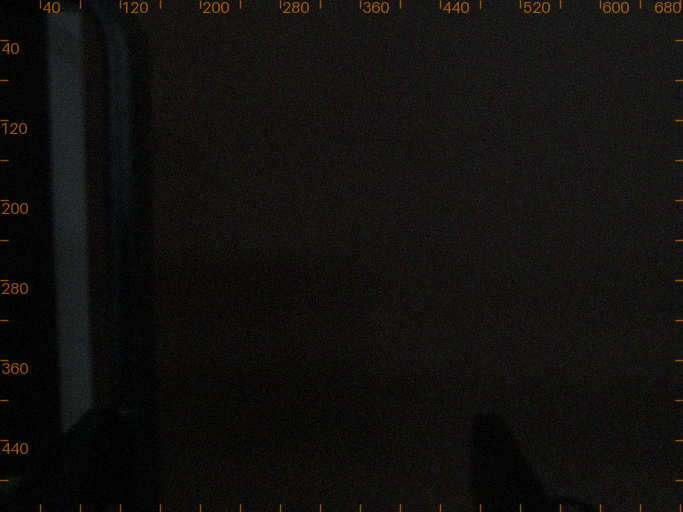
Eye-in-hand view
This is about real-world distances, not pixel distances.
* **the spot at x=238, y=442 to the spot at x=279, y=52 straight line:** 8 inches
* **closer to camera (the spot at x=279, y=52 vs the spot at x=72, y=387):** the spot at x=72, y=387
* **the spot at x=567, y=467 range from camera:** 11 inches
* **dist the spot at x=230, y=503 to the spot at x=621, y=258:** 9 inches
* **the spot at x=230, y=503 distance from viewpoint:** 12 inches
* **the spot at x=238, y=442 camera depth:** 12 inches
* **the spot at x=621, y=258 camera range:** 11 inches
